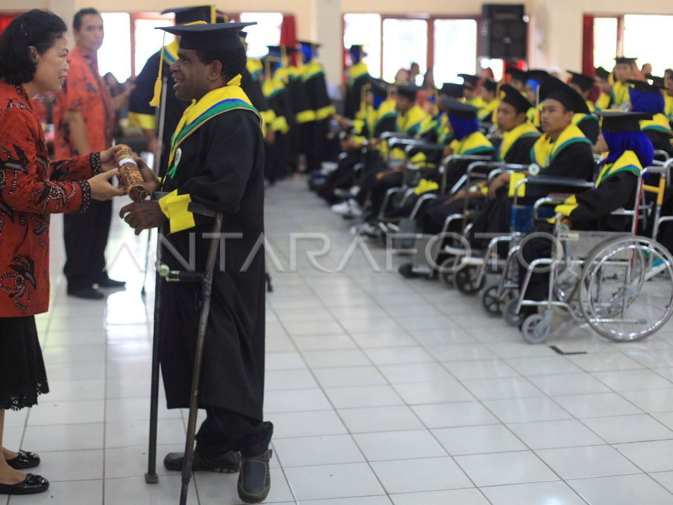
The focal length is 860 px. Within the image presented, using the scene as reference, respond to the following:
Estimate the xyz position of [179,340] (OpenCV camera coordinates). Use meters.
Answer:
(-0.48, 0.27, 2.64)

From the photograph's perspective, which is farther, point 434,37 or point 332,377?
point 434,37

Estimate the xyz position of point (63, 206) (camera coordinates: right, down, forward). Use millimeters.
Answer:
(-792, -134, 2488)

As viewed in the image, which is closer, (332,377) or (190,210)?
(190,210)

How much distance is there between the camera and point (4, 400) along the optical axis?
2.58 meters

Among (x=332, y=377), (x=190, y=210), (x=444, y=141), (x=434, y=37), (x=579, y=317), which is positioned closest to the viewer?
(x=190, y=210)

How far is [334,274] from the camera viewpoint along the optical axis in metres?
5.94

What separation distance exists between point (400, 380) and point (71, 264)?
2.41 metres

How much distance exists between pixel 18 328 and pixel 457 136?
13.1 feet

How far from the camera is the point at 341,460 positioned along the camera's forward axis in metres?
2.94

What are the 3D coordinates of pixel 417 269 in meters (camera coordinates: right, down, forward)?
(0.53, 0.11, 5.68)

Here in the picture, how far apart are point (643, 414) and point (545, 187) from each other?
1.60 metres

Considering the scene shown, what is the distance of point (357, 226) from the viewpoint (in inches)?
296

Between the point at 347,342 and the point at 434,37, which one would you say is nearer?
the point at 347,342

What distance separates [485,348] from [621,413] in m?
0.97

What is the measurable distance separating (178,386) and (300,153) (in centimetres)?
925

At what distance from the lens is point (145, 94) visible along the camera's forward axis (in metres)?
4.63

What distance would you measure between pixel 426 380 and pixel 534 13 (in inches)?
485

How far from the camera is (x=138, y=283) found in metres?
5.57

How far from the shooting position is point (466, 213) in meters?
5.20

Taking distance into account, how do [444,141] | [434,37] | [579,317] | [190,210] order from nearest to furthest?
[190,210] → [579,317] → [444,141] → [434,37]

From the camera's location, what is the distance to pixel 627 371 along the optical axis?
3881 mm

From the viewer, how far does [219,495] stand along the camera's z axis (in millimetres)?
2697
